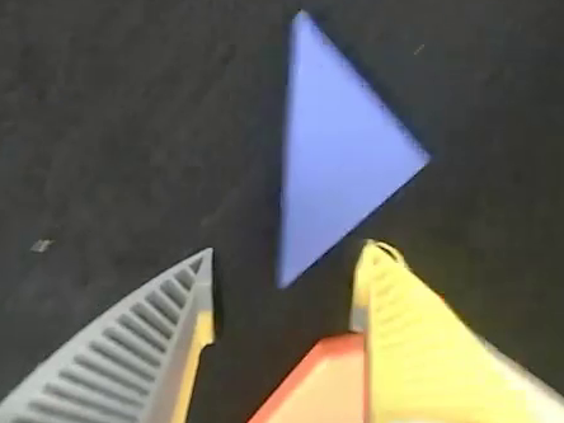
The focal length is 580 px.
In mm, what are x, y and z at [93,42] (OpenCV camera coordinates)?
(-41, -37, 122)

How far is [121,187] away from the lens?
137mm

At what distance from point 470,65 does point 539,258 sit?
0.059m

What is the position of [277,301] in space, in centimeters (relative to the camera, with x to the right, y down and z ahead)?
(-0.1, 2.4, 15.7)

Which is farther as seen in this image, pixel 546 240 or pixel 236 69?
pixel 546 240

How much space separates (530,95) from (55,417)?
0.124 m

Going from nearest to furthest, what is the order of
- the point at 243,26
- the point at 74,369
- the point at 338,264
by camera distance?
the point at 74,369
the point at 243,26
the point at 338,264

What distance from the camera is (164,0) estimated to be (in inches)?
4.76

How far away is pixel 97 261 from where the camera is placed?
0.145 meters

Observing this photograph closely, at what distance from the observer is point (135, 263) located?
0.481 feet

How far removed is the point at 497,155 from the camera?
147 mm

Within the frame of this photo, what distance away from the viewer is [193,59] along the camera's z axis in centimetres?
12.7

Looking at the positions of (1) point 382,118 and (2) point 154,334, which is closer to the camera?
(2) point 154,334

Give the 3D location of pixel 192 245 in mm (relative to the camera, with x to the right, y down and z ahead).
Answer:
(-23, 9, 146)

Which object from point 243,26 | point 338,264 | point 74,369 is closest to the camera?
point 74,369

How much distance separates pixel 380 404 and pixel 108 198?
3.24 inches

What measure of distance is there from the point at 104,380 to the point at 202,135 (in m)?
0.064

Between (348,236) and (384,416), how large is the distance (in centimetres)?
7.2

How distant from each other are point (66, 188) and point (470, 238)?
104 mm

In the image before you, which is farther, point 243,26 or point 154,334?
point 243,26

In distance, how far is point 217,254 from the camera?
0.149 m

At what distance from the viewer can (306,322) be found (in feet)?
0.529

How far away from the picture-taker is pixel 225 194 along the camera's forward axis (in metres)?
0.141
